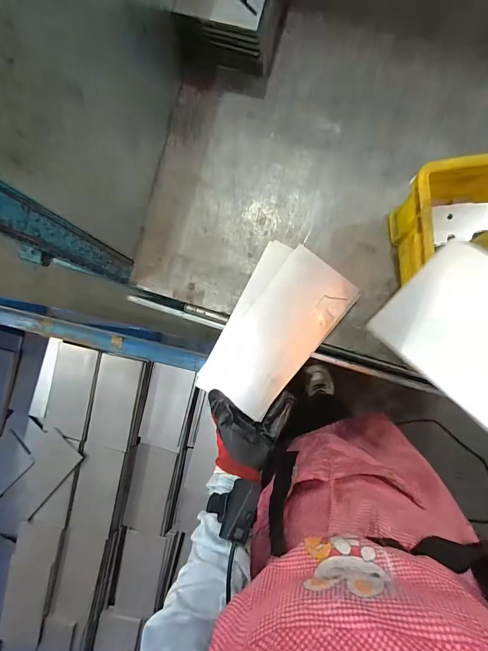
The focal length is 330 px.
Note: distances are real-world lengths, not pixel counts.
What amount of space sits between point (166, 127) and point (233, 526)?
23.42 inches

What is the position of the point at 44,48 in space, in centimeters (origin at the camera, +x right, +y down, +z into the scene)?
(-17.2, -23.6, 31.4)

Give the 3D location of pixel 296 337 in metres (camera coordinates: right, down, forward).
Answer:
(0.085, 0.023, 0.522)

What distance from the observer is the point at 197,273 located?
554 millimetres

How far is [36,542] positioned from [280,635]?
1100mm

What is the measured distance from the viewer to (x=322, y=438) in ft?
2.151

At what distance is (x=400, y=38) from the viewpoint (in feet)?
1.811

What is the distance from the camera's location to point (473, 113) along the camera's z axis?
542 mm

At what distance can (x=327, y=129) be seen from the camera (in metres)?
0.550

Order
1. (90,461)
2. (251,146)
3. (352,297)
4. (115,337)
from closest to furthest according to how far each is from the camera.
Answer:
(352,297) < (251,146) < (115,337) < (90,461)

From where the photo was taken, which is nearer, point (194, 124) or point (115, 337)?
point (194, 124)

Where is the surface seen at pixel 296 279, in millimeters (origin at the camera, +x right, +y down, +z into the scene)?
(83, -68, 521)

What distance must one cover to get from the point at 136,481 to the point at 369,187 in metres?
0.970

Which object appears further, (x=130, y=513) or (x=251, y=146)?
(x=130, y=513)

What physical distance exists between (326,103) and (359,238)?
21.7 cm

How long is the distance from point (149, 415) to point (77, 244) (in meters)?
0.640

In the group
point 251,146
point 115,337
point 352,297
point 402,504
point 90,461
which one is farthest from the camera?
point 90,461

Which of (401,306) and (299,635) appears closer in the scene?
(299,635)

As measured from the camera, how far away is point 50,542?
38.57 inches

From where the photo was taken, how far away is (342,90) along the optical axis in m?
0.550

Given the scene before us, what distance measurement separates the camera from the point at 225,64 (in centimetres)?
56.5

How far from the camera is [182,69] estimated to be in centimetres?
55.1

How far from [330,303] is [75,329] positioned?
0.504 m
